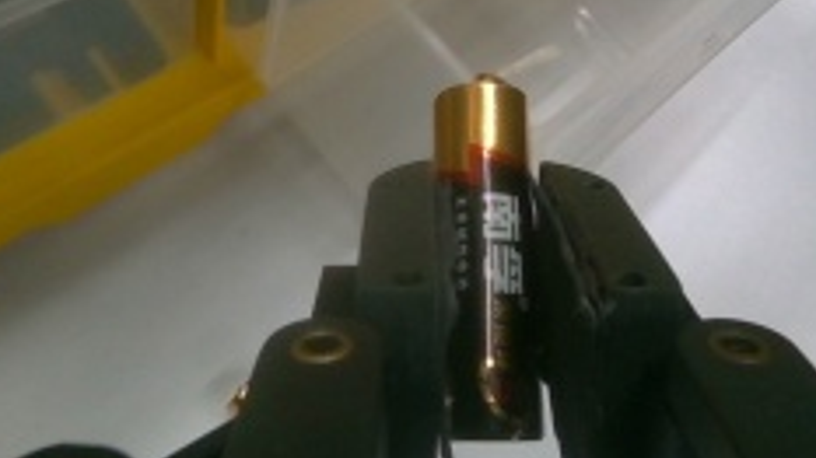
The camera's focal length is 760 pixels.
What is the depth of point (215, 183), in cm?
23.3
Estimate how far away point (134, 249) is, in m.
0.22
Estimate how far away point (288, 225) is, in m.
0.23
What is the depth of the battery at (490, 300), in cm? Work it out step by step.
Actual span ~ 4.4 cm
Edges: (479, 78), (497, 438)
Span in the image = sqrt((497 - 479)**2 + (438 - 78)**2) = 360 px
Depth = focal length * actual span / span in the image = 760 * 4.4 / 360 = 9.3 cm
